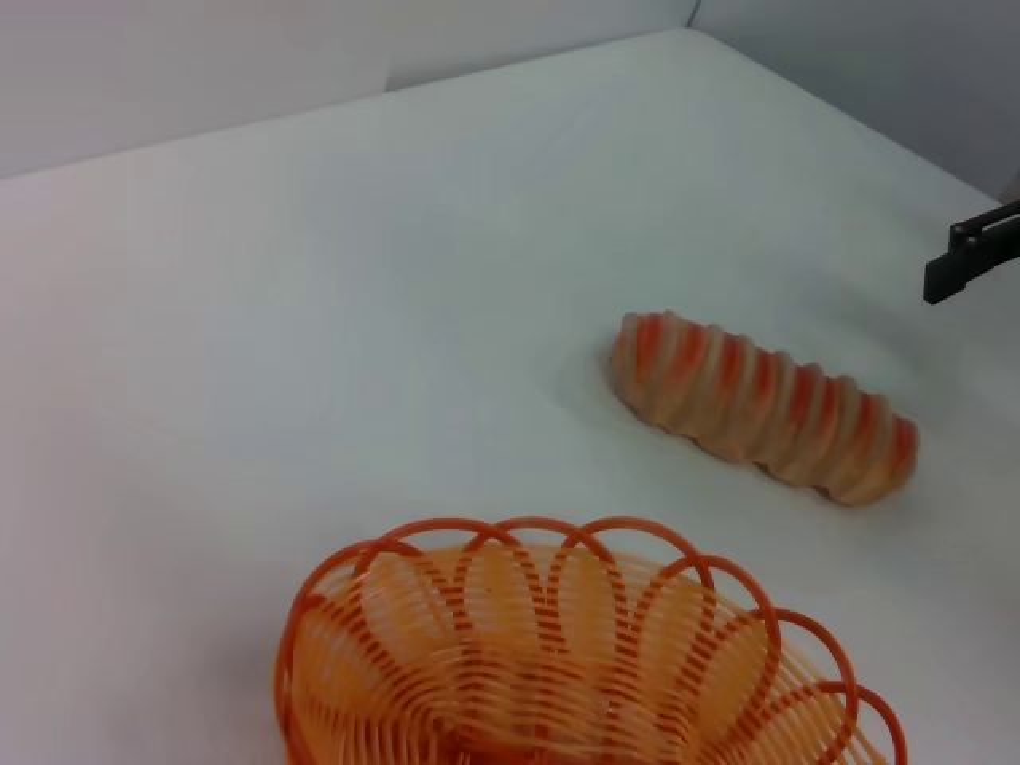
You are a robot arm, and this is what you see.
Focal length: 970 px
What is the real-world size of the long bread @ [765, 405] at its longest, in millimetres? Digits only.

136

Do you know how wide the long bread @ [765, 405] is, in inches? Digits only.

2.2

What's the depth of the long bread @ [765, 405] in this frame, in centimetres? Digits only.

40.9

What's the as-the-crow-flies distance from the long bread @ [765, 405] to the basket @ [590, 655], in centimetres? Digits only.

14.8

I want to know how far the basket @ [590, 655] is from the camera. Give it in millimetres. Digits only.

315

